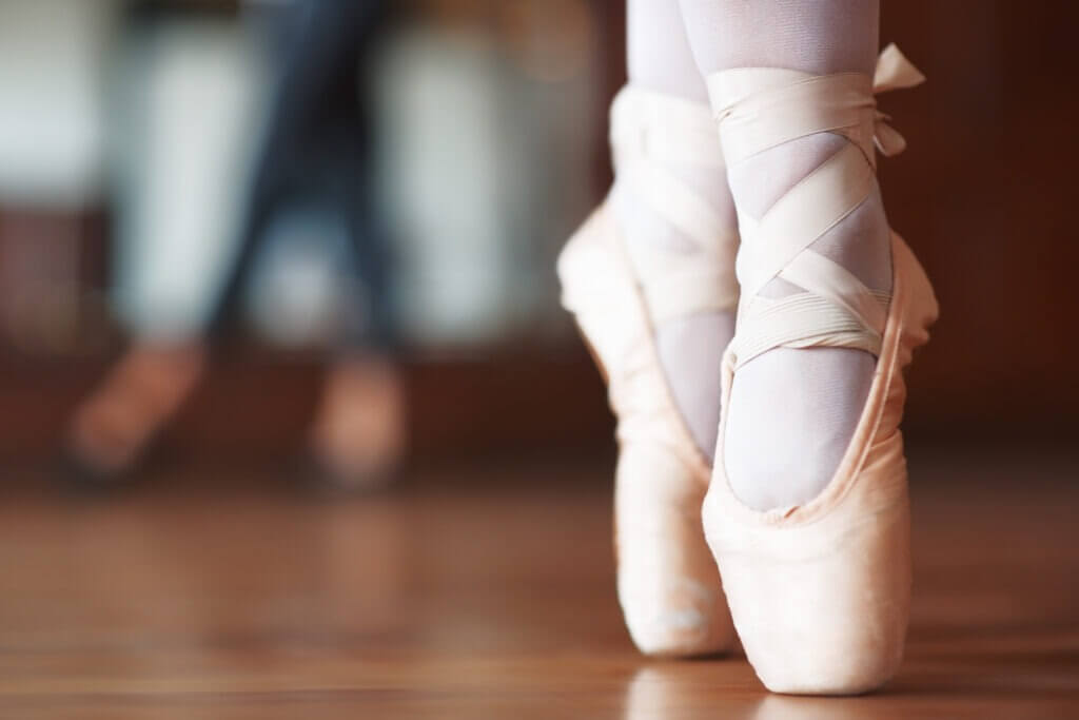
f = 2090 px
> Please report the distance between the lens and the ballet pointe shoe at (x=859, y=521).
About 81.9 cm
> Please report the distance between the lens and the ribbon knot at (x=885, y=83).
About 91.7 cm
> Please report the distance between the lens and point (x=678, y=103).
About 96.6 cm
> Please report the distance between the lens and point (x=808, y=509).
About 82.3 cm
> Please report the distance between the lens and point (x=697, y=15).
About 87.6 cm
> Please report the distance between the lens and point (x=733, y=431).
About 85.7 cm
